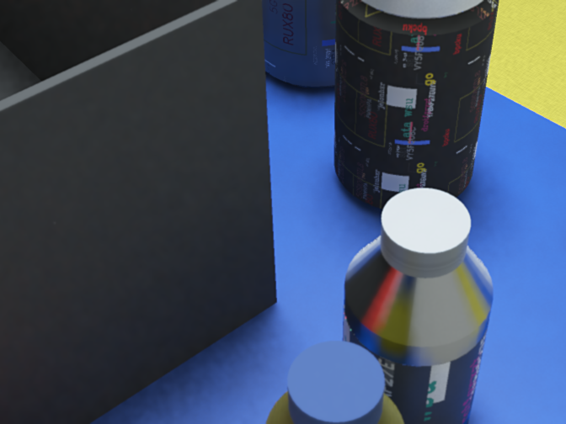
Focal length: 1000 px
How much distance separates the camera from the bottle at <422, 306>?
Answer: 34.0 cm
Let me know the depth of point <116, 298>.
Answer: 38.4 cm
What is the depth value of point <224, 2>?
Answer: 33.4 cm
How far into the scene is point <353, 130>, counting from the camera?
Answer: 47.0 cm
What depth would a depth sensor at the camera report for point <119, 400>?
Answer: 42.5 cm
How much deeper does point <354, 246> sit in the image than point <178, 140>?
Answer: 12.9 cm
